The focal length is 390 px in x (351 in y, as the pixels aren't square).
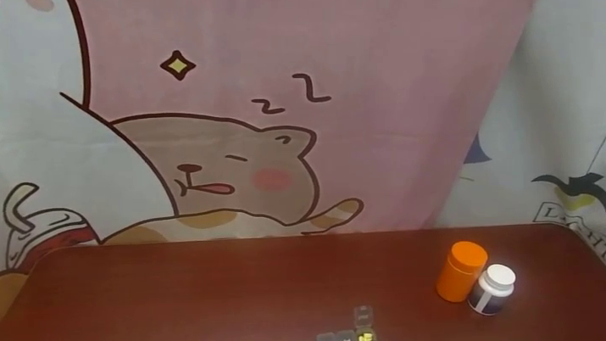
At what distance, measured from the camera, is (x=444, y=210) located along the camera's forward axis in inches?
28.68

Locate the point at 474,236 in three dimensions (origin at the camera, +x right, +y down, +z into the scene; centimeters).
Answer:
(33.8, 14.3, 75.6)

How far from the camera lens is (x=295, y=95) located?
52.8 cm

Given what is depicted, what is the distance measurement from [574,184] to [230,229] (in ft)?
2.01

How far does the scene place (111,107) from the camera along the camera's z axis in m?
0.53

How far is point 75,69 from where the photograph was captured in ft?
1.60

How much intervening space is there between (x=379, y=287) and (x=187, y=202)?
0.36 m

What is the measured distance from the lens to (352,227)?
74.7 cm

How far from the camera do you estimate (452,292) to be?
0.60 meters

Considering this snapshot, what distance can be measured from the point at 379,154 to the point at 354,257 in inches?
8.88

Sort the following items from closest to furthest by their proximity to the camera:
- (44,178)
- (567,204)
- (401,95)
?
(401,95) → (44,178) → (567,204)

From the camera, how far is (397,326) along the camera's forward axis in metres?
0.59

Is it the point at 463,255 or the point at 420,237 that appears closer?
the point at 463,255

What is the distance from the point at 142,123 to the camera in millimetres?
554

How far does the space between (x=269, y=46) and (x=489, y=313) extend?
548mm

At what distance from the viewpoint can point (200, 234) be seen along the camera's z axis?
725 mm

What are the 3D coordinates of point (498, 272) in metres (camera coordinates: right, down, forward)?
(0.288, 0.166, 0.562)

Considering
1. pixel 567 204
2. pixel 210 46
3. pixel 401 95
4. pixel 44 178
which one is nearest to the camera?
pixel 210 46

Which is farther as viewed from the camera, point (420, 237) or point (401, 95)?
point (420, 237)

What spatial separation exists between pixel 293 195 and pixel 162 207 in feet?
0.74

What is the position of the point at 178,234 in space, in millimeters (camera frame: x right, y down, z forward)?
(-230, 132, 722)

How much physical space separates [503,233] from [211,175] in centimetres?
57.1

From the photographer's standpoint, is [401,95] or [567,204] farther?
[567,204]
